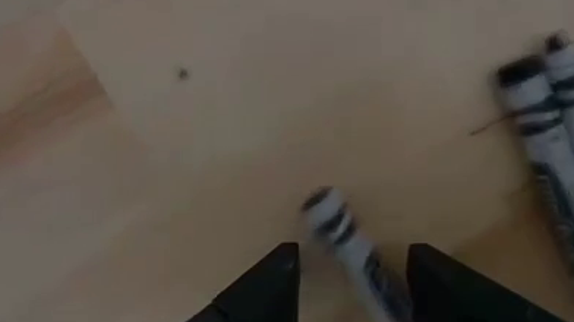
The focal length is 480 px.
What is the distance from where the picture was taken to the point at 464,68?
0.100 meters

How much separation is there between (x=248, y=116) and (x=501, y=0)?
0.193 ft

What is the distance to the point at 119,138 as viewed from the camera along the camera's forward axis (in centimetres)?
10.9

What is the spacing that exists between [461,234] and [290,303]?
0.044 meters

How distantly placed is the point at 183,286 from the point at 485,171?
0.242ft

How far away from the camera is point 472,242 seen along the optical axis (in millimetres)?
105

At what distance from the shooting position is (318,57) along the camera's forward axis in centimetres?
10.3

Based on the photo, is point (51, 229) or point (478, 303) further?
point (51, 229)

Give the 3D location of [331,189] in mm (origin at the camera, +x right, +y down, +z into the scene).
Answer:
(10, 6, 106)

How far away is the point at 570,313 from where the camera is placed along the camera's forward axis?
10.5cm

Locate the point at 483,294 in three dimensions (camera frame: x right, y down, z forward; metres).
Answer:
(0.032, 0.022, 0.075)

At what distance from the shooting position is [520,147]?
0.331 feet

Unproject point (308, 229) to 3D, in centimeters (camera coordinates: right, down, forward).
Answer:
(0.5, 1.6, 10.8)

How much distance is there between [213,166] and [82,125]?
0.100 ft

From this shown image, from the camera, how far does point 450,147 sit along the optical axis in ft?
0.336

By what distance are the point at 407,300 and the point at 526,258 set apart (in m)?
0.029

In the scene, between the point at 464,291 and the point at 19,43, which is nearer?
the point at 464,291

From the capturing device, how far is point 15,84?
0.109m

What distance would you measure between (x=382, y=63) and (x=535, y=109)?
3.3cm

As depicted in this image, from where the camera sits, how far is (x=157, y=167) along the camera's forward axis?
0.109 m
